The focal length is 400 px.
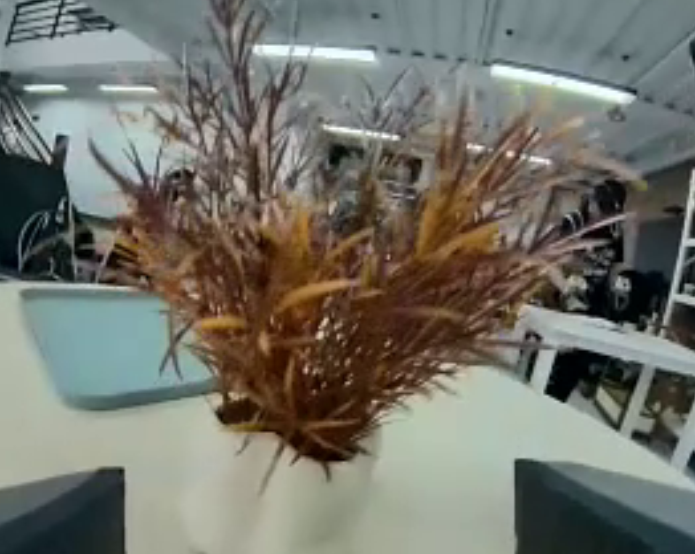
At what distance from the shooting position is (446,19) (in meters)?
3.060

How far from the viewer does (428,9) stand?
2968 millimetres

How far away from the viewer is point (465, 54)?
3.617m

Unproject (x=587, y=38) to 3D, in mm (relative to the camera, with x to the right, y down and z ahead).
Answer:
(1978, -1936, 2718)

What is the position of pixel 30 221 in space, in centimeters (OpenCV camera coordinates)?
(-103.4, -18.2, 108.3)

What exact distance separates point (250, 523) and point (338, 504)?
43mm

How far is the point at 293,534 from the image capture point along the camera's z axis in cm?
16.6

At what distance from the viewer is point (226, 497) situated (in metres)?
0.169

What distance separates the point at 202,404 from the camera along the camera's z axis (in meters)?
0.337

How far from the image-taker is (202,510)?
175 mm

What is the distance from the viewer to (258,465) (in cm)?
16.5

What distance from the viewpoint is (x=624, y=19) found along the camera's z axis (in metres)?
2.308

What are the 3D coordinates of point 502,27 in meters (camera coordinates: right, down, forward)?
(1.338, -2.113, 2.968)
